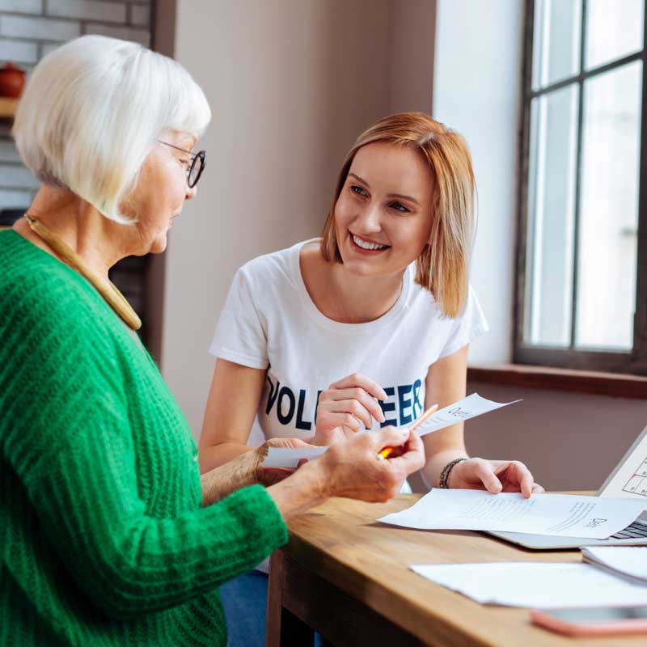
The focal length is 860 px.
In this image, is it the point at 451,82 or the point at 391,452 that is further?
the point at 451,82

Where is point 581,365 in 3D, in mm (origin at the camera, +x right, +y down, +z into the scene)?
(740, 119, 2459)

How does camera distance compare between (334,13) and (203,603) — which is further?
(334,13)

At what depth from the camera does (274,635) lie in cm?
121

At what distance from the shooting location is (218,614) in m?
1.08

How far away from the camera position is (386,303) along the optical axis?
1.77 metres

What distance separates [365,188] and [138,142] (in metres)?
0.80

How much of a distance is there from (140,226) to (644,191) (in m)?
1.63

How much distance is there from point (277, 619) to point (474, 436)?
146 centimetres

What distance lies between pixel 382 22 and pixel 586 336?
1.33m

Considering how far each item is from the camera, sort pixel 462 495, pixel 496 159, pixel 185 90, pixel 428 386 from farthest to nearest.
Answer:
pixel 496 159, pixel 428 386, pixel 462 495, pixel 185 90

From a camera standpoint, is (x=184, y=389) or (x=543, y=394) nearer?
(x=543, y=394)

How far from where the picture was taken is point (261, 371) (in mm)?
1704

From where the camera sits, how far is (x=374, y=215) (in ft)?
5.40

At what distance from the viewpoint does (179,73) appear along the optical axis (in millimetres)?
994

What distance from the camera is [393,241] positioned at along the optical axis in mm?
1661

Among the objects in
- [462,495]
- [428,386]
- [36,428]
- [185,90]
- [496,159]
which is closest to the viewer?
[36,428]

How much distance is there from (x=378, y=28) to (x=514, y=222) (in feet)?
2.80

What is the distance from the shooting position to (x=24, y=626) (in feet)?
2.81

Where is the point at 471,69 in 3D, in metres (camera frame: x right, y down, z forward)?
(0.46, -0.80, 2.70)

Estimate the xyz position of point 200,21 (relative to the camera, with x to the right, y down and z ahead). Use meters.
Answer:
(-0.40, -0.99, 2.80)

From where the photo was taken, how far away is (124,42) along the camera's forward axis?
99 cm

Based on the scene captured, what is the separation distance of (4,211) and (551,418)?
1882mm
